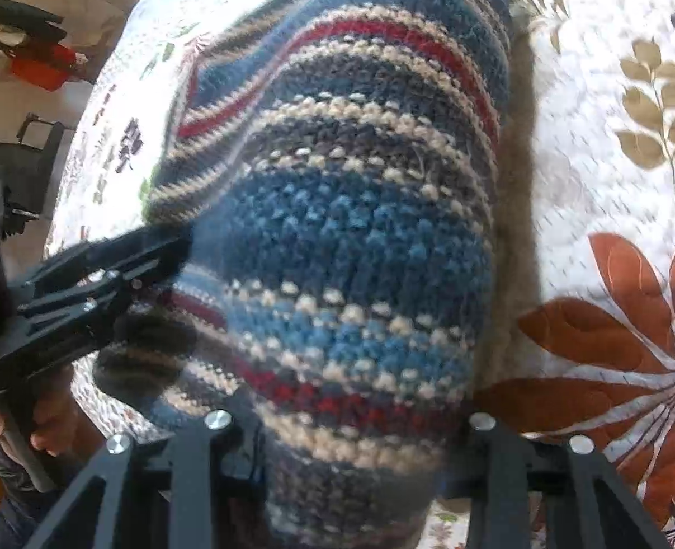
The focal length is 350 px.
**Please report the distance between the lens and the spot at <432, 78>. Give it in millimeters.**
78

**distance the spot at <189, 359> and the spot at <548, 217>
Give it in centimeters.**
18.0

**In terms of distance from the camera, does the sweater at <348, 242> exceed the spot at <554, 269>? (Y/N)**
N

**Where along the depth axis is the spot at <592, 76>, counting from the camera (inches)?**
4.4

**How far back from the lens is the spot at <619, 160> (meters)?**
0.106

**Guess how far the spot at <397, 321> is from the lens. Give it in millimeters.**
67

